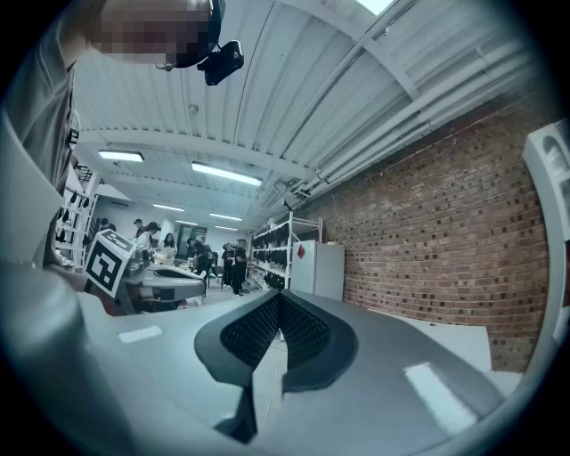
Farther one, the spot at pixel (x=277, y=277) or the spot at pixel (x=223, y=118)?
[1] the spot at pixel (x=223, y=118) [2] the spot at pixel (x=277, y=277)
2

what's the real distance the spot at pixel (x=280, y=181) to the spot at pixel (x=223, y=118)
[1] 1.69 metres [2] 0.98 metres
1

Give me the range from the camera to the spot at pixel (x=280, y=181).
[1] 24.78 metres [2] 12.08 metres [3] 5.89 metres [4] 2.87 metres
4

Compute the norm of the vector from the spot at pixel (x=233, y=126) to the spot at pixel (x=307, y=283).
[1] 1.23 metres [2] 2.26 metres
2

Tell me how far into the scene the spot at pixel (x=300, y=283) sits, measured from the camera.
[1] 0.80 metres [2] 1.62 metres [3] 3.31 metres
2

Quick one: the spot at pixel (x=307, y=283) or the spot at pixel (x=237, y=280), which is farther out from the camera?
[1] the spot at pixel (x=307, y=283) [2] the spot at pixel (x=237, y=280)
2

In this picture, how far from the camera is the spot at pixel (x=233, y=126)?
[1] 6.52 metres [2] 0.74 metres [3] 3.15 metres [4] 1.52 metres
4

